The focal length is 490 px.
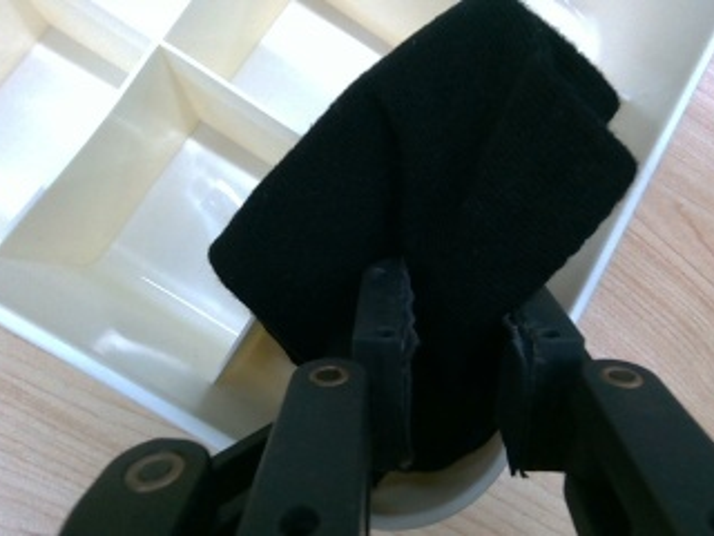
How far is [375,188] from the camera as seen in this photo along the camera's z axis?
0.096 m

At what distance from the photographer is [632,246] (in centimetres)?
18.5

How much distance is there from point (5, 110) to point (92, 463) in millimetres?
116

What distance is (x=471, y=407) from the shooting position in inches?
3.49

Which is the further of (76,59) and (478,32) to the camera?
(76,59)

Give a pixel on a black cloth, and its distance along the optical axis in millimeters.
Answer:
(433,190), 92 millimeters

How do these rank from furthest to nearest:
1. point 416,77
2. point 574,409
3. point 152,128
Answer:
point 152,128 → point 416,77 → point 574,409

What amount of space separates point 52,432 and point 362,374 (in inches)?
5.34

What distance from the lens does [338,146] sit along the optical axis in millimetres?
95

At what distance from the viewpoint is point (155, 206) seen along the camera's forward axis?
0.550 ft

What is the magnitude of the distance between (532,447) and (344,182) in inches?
2.31

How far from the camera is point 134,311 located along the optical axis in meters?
0.163

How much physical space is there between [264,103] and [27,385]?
0.119 m

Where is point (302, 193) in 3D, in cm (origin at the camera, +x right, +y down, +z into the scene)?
(-1.1, -1.5, 9.7)

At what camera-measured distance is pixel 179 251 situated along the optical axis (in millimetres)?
167

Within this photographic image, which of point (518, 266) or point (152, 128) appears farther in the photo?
point (152, 128)

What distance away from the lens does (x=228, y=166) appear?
171 millimetres

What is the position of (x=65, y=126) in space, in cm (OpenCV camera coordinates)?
(-9.5, -4.7, 16.7)
